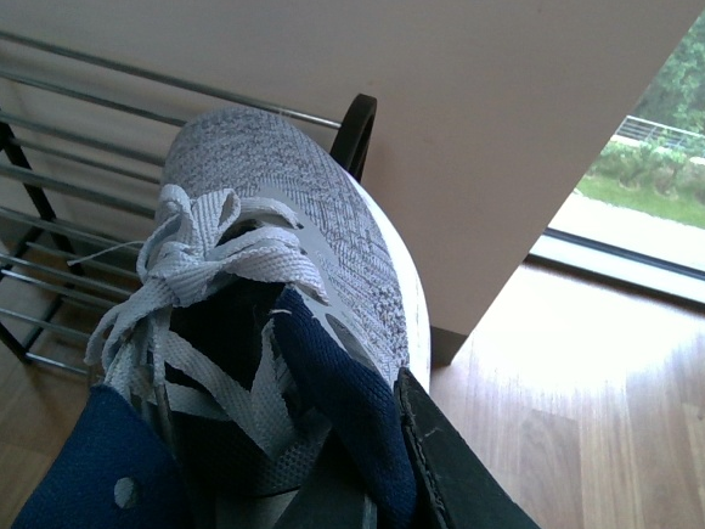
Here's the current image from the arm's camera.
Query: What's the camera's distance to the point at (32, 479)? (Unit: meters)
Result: 0.693 meters from the camera.
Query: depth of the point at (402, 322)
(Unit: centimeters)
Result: Somewhere near 12.9 centimeters.
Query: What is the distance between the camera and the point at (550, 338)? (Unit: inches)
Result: Roughly 39.7 inches.
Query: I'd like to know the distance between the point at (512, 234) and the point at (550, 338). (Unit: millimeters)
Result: It's about 462 millimeters.
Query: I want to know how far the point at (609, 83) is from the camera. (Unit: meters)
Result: It's about 0.464 meters away.
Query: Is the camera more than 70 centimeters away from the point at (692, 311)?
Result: Yes.
